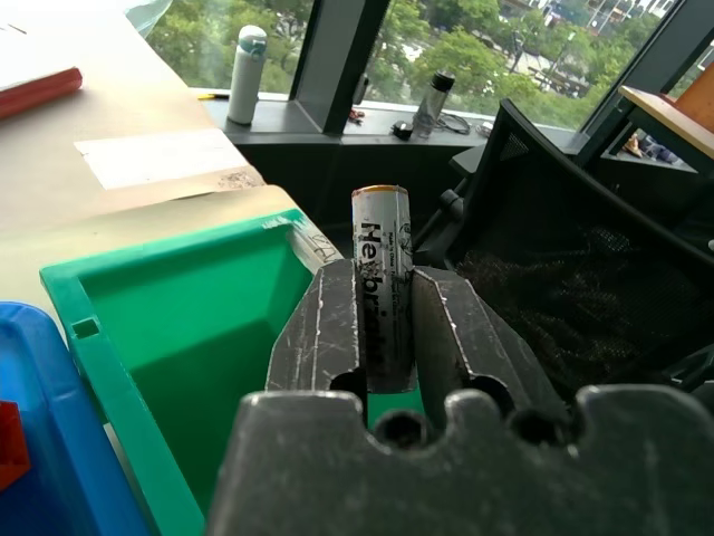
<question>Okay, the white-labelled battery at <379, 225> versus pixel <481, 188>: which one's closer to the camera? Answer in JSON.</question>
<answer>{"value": "white-labelled battery at <379, 225>"}</answer>
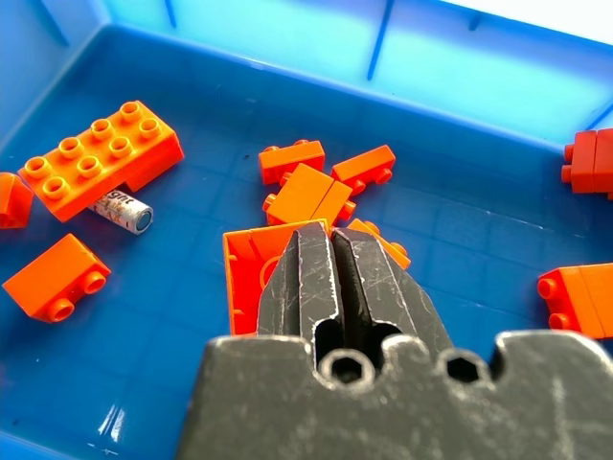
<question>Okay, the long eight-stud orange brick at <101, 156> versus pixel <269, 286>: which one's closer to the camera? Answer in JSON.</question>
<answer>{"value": "pixel <269, 286>"}</answer>
